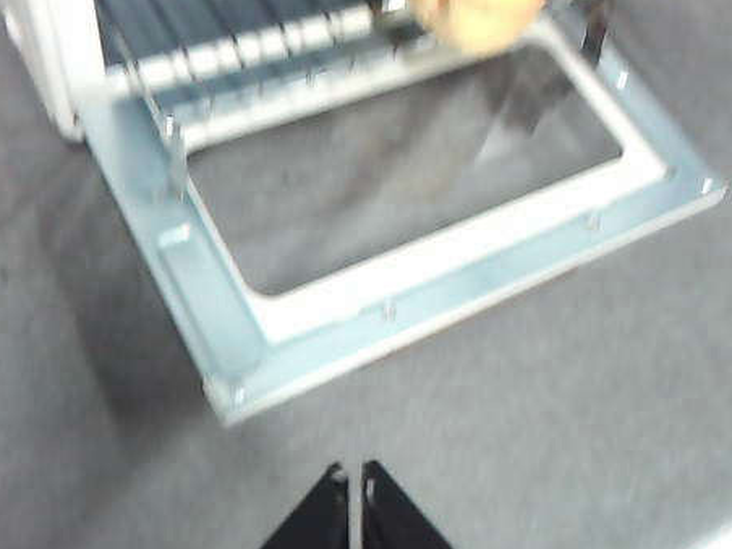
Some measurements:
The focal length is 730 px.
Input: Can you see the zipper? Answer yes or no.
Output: no
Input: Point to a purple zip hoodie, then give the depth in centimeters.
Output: No purple zip hoodie in view, so I can't say.
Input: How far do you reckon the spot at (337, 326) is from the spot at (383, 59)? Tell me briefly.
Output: I'd say 16.3 cm.
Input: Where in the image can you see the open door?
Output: (475, 266)
